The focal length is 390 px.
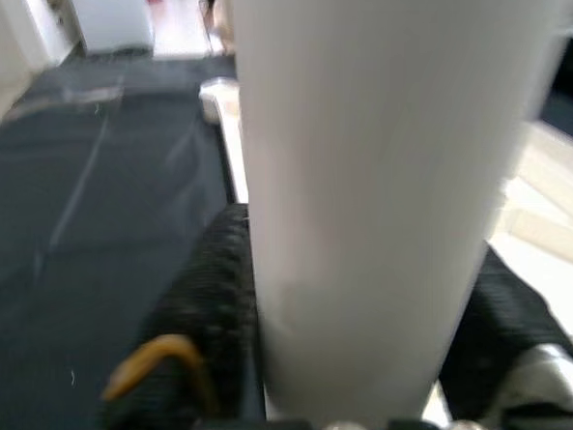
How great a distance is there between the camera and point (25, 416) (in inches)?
9.76

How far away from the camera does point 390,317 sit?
2.16 inches

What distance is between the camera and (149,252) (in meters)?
0.375

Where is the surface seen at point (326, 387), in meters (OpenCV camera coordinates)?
(0.006, 0.027, 0.063)

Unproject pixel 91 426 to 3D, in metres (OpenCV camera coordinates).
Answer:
(-0.117, 0.127, 0.242)

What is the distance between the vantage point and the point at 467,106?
1.95 inches

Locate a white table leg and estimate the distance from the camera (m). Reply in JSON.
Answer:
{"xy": [372, 173], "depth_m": 0.054}

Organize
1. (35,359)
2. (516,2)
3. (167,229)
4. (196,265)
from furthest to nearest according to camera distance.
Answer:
(167,229)
(35,359)
(196,265)
(516,2)

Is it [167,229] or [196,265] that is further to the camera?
[167,229]

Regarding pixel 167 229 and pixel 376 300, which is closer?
pixel 376 300

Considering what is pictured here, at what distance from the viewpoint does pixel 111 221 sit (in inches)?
16.44

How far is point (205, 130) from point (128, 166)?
0.143 meters

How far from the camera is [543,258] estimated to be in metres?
0.334

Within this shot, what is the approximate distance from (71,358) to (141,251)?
0.117 metres

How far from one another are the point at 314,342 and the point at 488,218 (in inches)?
1.29

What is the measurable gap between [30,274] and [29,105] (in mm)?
504

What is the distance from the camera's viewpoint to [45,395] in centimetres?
25.9

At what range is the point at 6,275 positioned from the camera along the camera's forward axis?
1.149 ft
